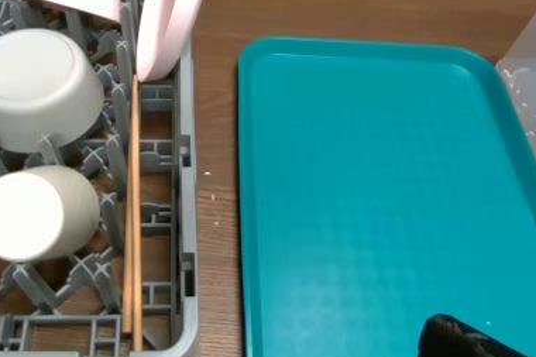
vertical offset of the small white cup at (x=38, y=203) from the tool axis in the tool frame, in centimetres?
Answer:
Down by 7.5 cm
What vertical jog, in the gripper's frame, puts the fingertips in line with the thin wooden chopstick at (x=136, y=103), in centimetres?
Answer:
Down by 5.8 cm
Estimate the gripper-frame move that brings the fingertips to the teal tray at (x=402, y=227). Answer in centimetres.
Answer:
Right by 18.9 cm; down by 16.6 cm; forward by 29.3 cm
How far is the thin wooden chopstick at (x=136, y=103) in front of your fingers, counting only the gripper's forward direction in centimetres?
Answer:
Around 33.4 cm
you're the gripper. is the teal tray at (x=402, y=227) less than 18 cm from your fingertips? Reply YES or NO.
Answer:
NO
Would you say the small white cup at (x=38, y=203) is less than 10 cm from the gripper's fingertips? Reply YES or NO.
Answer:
NO
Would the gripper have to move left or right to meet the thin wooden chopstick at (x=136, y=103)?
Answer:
Left
